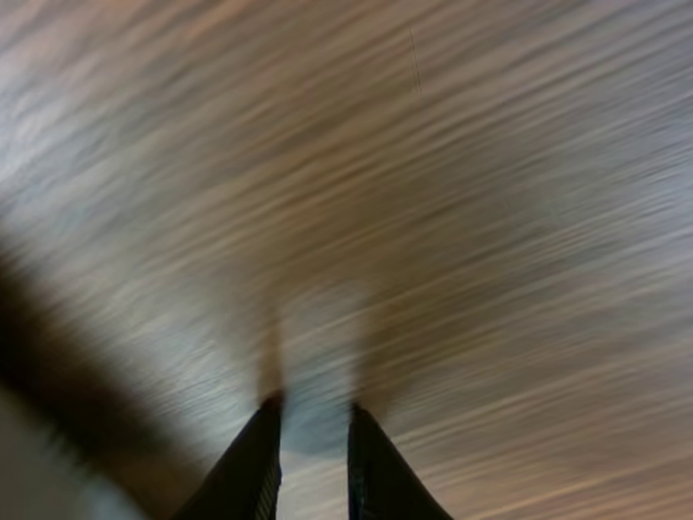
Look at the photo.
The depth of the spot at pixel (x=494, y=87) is 0.066 meters.
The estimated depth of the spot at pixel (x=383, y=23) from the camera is 0.061 meters.
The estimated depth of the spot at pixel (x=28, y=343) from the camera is 0.081 meters.
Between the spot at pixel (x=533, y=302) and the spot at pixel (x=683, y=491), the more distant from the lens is the spot at pixel (x=683, y=491).
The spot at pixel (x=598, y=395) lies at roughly 0.097 meters from the camera.
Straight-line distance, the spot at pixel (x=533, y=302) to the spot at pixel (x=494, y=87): 0.038 meters.
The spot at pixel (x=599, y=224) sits 0.078 meters from the camera.
